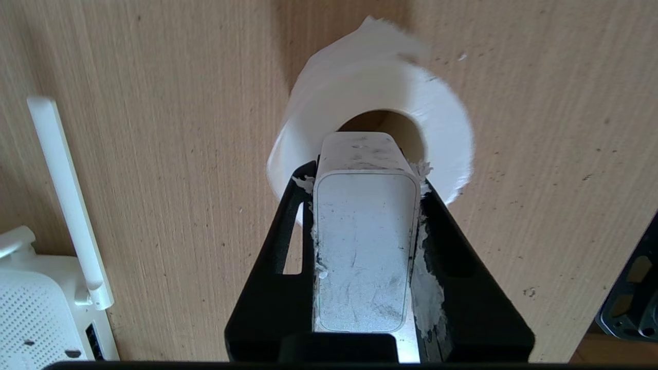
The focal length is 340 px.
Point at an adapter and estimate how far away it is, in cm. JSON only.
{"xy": [365, 246], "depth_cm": 10.8}
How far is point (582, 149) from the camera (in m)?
0.241
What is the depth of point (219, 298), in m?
0.315
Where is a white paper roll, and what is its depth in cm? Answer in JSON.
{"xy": [380, 92], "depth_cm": 13.7}
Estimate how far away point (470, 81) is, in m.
0.225
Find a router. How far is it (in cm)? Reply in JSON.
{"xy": [31, 308], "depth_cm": 28.6}
